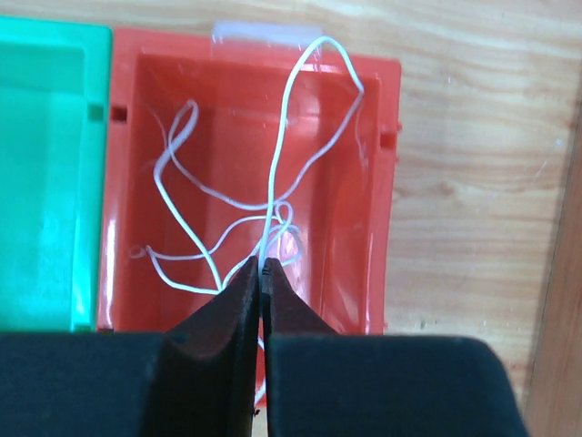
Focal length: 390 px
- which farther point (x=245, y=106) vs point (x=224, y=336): Point (x=245, y=106).
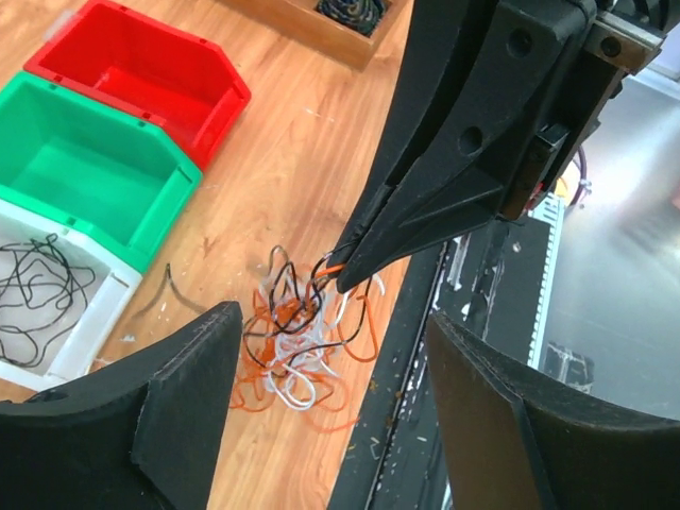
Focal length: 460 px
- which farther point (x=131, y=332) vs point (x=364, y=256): Point (x=131, y=332).
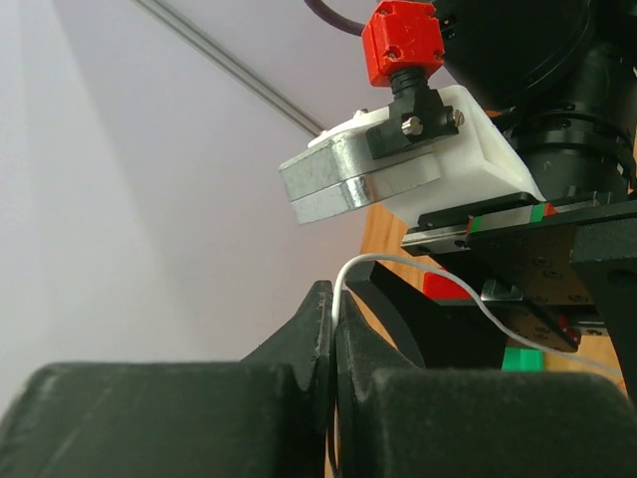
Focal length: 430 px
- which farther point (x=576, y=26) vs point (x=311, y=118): Point (x=311, y=118).
